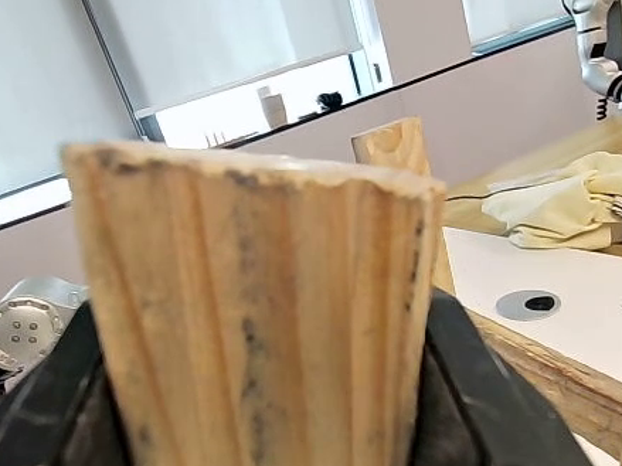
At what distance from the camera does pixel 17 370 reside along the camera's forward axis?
310 millimetres

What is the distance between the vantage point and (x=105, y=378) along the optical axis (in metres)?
0.06

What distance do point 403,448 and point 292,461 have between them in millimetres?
17

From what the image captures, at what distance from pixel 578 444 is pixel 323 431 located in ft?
0.11

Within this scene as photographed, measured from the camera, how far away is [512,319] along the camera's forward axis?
46.8 cm

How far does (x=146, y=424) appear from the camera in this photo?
5.9 centimetres

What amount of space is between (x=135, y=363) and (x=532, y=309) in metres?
0.49

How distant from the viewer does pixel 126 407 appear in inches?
2.28

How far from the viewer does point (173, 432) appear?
0.06 metres

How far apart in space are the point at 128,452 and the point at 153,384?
1.3 centimetres

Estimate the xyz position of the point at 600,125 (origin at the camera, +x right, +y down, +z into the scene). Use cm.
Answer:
(71.6, -26.4, 118.3)

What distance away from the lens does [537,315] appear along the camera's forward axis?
46.5 centimetres

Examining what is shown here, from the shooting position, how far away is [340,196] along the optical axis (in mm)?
57

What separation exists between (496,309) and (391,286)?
1.579 ft

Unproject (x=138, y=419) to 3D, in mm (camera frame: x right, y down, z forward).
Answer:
(-25, 27, 58)

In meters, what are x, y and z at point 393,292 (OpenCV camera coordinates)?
(0.011, 0.008, 0.059)

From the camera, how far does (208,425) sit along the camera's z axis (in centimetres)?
5.9
